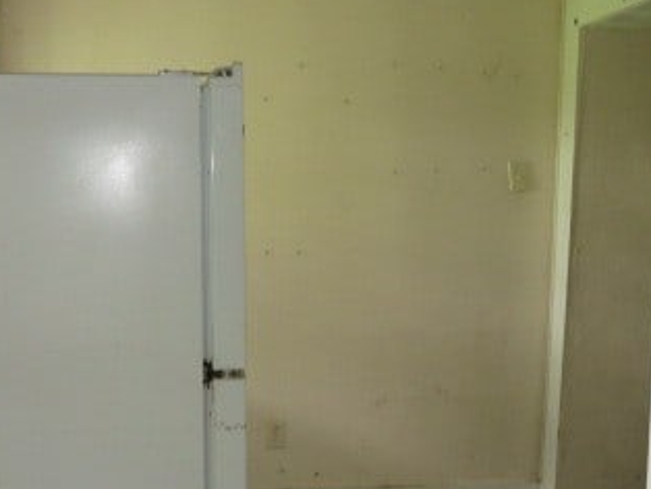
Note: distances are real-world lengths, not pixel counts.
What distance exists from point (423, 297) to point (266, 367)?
73 centimetres

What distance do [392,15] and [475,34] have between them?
1.16 feet

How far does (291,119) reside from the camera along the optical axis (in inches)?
128

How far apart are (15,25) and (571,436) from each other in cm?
279

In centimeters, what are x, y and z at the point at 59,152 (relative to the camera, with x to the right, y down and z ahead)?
(-43, -15, 129)

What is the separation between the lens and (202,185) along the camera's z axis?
1327 mm

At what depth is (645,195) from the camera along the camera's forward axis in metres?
3.37

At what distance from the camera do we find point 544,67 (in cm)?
343

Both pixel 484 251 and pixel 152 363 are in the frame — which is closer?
pixel 152 363

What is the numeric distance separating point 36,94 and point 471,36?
2.42 metres

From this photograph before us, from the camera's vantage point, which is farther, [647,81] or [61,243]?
[647,81]

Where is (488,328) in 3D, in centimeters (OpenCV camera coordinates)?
(69, 36, 348)

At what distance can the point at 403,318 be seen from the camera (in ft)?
11.2

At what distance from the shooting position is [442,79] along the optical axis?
3.36 m

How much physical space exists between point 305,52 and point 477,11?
2.39 feet

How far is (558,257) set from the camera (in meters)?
3.43

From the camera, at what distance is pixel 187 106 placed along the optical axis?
1.31 meters

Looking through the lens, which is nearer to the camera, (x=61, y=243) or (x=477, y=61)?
(x=61, y=243)

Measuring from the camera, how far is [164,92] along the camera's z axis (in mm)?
1301

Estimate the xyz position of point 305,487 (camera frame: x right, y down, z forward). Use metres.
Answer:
(-0.09, 1.05, 3.43)

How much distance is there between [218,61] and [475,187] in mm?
1177
